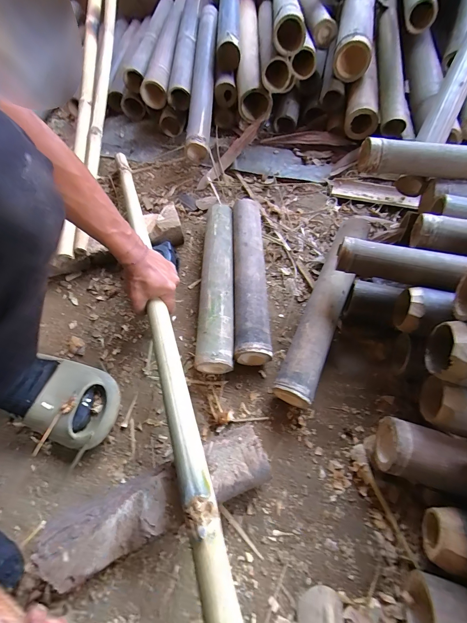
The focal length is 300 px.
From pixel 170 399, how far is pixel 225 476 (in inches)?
4.54

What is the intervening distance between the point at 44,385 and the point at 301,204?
0.595m

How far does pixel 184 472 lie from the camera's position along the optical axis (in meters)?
0.343

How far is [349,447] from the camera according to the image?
1.385 ft

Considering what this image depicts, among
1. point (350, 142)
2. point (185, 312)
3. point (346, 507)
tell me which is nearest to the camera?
point (346, 507)

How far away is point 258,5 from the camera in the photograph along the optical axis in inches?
34.86

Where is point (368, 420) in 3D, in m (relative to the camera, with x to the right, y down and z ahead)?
(0.199, 0.161, 0.438)

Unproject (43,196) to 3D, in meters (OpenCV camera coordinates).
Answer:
(-0.135, -0.082, 0.209)

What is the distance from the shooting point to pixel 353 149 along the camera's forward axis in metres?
0.719

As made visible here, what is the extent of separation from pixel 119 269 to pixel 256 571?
21.27 inches

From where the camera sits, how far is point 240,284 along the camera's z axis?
509mm

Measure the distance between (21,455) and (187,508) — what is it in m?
0.286

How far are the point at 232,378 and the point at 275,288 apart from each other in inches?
7.66

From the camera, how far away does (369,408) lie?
445 millimetres

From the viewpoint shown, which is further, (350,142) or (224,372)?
(350,142)

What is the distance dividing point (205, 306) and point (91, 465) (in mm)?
283

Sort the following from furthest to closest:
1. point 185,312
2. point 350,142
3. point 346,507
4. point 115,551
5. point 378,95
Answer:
point 350,142 > point 378,95 > point 185,312 > point 346,507 > point 115,551

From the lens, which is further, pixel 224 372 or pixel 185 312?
pixel 185 312

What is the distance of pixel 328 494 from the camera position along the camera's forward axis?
0.397m

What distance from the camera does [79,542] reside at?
33.8cm

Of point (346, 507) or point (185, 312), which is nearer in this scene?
point (346, 507)

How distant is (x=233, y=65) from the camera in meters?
0.728

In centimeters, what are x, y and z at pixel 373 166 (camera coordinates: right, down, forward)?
(22.9, -23.9, 47.5)
